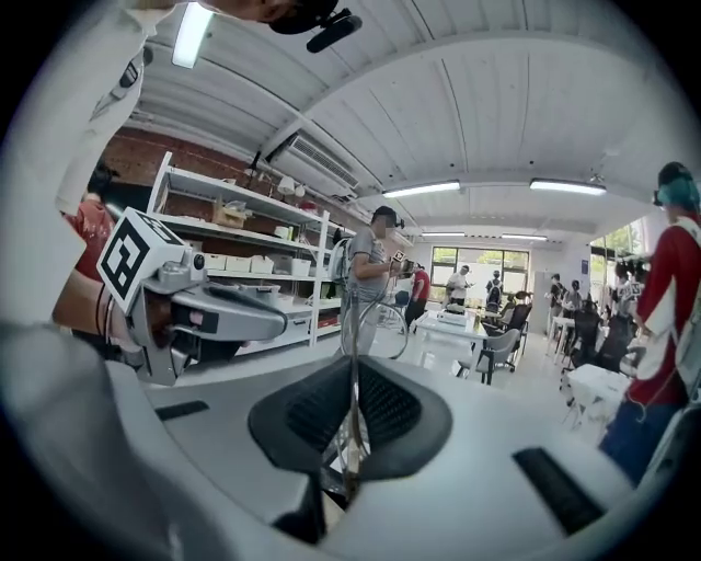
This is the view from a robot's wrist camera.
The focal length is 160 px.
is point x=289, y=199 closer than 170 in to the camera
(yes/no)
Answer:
yes
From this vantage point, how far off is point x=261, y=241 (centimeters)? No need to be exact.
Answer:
roughly 198 cm
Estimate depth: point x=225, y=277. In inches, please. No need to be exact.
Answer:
roughly 61 in
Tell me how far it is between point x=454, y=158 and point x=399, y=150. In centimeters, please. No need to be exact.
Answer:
roughly 78 cm
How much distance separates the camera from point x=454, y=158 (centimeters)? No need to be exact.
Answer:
roughly 179 cm
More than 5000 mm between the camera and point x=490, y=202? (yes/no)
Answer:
no
